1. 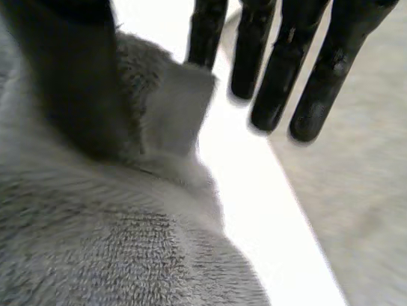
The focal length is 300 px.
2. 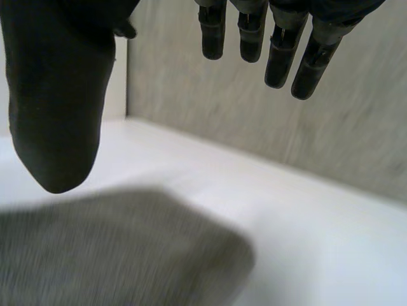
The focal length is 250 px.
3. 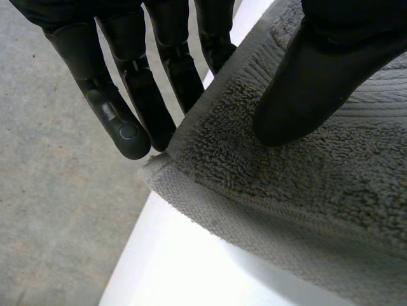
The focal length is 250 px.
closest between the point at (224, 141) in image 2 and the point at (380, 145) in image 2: the point at (380, 145) in image 2
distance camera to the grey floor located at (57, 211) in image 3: 48cm
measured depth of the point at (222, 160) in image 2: 60cm
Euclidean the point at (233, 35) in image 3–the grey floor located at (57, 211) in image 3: 54cm
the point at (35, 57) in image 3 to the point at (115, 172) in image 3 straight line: 26cm
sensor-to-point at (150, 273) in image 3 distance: 37cm
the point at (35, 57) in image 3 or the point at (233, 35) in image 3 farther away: the point at (233, 35) in image 3
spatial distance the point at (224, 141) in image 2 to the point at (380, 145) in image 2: 35cm
